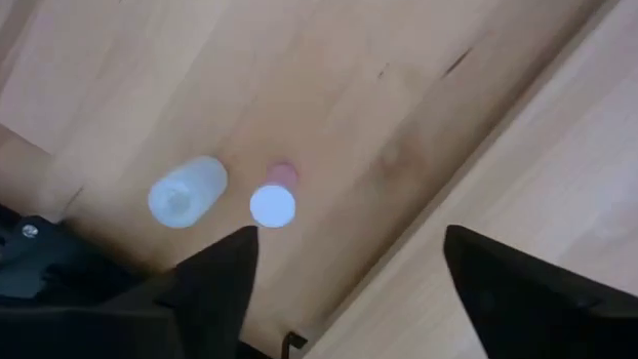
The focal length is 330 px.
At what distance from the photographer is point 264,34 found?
0.732 feet

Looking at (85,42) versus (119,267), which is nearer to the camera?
(85,42)

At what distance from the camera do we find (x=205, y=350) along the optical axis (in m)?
0.07

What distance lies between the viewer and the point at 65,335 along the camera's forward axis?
0.04 meters

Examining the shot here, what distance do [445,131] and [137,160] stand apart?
0.23 m

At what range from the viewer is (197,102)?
23.5 cm

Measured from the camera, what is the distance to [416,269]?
228 mm

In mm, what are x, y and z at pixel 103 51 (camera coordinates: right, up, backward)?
(-146, 87, -224)

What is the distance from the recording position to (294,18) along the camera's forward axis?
221 millimetres

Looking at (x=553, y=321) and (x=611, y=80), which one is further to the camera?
(x=611, y=80)

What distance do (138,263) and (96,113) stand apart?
0.401ft

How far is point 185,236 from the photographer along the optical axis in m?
0.27

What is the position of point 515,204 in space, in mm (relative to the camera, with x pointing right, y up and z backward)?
(128, -16, -215)

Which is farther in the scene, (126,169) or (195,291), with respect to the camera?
(126,169)

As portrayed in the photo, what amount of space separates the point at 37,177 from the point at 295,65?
8.40 inches

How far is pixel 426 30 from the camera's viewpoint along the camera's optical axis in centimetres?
22.4

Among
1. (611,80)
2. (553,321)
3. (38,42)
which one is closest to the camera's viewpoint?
(553,321)

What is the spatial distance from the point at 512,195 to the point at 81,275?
305 millimetres

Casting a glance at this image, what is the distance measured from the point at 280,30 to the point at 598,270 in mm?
276

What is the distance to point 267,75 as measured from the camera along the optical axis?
231 millimetres

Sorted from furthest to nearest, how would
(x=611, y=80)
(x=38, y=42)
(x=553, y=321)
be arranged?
(x=38, y=42) > (x=611, y=80) > (x=553, y=321)

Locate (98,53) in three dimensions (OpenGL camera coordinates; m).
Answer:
(-0.149, 0.085, -0.224)

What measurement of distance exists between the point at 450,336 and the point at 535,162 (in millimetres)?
140
